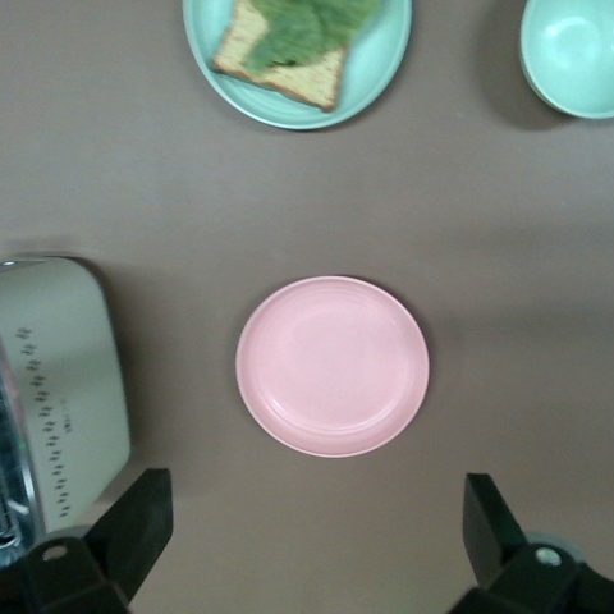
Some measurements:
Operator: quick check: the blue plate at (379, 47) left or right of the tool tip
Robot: Right.
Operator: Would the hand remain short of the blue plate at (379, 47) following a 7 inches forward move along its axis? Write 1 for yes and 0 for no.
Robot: 1
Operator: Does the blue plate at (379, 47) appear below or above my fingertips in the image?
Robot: Above.
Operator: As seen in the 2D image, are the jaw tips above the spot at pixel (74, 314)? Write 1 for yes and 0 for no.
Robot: 0.
